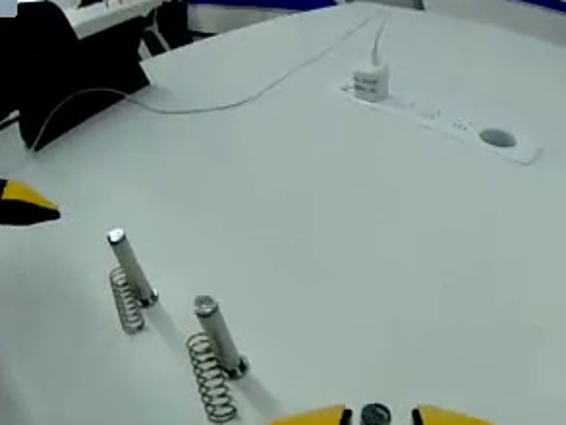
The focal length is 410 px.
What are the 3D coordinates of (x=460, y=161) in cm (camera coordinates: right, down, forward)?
(16.5, -4.9, 35.4)

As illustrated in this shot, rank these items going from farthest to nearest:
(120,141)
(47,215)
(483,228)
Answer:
(120,141) > (483,228) > (47,215)

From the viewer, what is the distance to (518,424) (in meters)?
0.16

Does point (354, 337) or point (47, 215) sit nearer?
point (354, 337)

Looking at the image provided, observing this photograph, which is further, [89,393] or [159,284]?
[159,284]

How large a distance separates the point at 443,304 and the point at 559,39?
200.1 cm

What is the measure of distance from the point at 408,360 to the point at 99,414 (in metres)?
0.18

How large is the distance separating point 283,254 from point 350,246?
0.05 metres

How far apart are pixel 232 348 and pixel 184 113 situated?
38.2 centimetres

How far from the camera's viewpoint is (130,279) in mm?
251

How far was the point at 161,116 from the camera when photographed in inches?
20.33

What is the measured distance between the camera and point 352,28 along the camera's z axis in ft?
2.67

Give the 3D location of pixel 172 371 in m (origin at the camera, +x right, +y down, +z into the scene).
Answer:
(-0.068, 0.090, 0.220)

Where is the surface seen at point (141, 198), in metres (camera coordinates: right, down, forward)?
(-0.133, -0.013, 0.367)

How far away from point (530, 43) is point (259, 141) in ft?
2.24

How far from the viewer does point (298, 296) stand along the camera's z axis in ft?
0.83

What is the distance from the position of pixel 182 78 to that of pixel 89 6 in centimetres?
257.8

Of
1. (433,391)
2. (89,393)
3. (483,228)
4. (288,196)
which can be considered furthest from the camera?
(288,196)

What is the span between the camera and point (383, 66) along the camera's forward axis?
460 millimetres

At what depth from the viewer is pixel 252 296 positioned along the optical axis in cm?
26.0

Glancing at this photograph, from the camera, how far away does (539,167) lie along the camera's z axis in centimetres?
33.5

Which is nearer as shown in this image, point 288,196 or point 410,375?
point 410,375

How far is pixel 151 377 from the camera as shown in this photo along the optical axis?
21.9 cm
